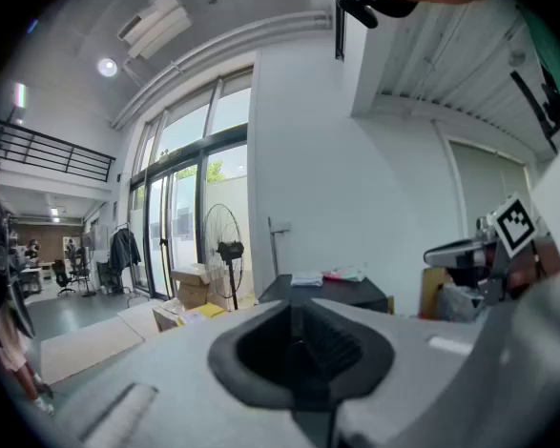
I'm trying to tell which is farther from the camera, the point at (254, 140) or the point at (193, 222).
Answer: the point at (193, 222)
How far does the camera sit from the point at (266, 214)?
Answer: 1.37 metres
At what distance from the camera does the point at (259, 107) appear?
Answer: 1.47 metres
